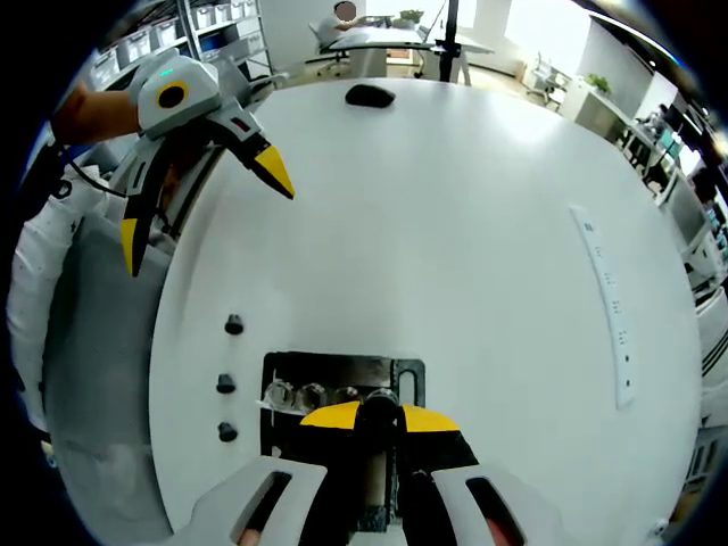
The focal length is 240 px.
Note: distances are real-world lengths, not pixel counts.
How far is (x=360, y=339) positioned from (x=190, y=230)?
0.276m

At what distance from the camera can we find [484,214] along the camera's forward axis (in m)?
0.251

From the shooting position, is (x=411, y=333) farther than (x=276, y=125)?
No

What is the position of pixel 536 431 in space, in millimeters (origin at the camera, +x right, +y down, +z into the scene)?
(153, 135, 162)

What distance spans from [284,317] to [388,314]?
3.68 inches

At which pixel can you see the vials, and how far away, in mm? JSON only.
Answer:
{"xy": [291, 395], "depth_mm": 138}

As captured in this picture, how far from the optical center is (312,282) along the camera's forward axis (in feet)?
0.723

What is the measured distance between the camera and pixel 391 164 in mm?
282

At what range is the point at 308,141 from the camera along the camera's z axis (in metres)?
0.309

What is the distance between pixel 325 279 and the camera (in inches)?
8.71

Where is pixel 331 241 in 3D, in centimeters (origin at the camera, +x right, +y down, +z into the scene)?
(-4.4, -4.9, 23.7)

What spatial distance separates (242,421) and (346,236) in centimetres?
20.7

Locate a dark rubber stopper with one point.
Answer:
(380, 400)

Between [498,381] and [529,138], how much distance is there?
1.487 ft

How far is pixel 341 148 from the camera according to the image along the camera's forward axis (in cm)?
29.8

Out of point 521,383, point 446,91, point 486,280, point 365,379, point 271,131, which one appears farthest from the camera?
point 446,91

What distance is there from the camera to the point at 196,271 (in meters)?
0.228

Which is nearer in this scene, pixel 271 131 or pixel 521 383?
pixel 521 383

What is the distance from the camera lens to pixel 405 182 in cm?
26.8
